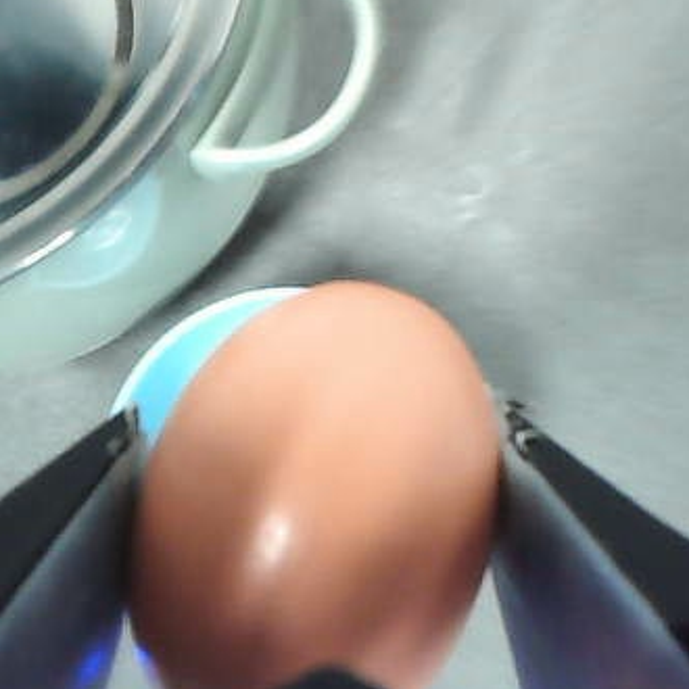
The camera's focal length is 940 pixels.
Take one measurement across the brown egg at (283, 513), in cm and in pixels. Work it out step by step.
Actual span ~ 4.5 cm
Opposite edges: (140, 496), (491, 538)
Span in the image = sqrt((491 - 140)**2 + (538 - 496)**2) = 354 px
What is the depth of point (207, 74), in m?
0.243
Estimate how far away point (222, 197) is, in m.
0.293
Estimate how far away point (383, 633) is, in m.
0.106
